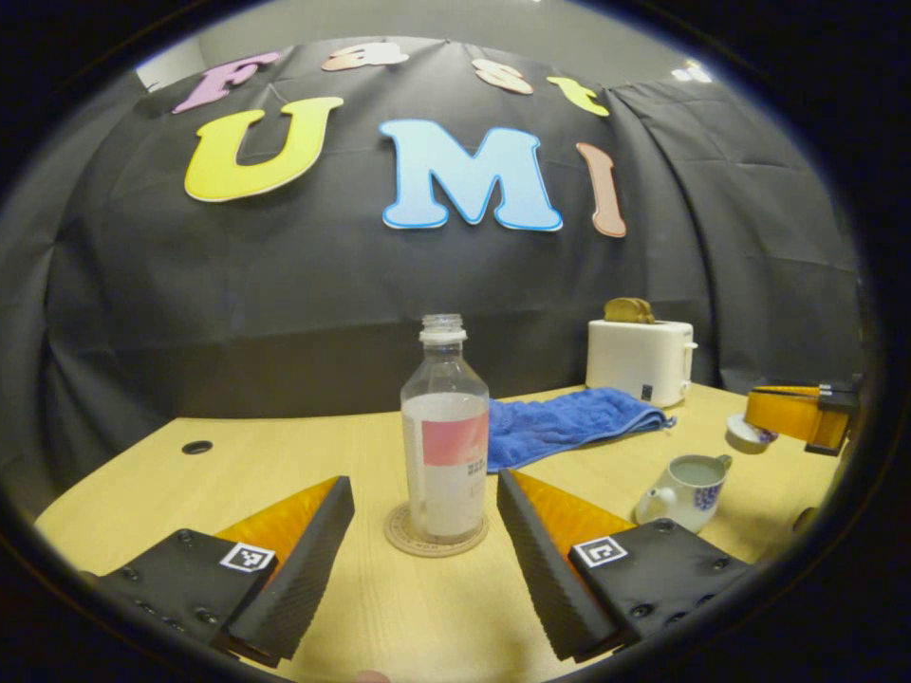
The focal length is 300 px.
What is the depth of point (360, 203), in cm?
51.0
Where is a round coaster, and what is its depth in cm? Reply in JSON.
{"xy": [405, 542], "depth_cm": 21.8}
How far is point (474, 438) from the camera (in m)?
0.19
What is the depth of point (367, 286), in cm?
53.3
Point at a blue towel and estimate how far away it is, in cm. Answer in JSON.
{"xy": [536, 430], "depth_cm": 39.9}
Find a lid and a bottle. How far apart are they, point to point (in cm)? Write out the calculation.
Lid: pixel (443, 330), depth ≈ 20.3 cm
Bottle: pixel (443, 396), depth ≈ 19.0 cm
Gap across the image ≈ 4.9 cm
Depth gap = 20.3 - 19.0 = 1.3 cm
Total distance = sqrt(gap across the image^2 + depth gap^2) = sqrt(4.9^2 + 1.3^2) = 5.1 cm
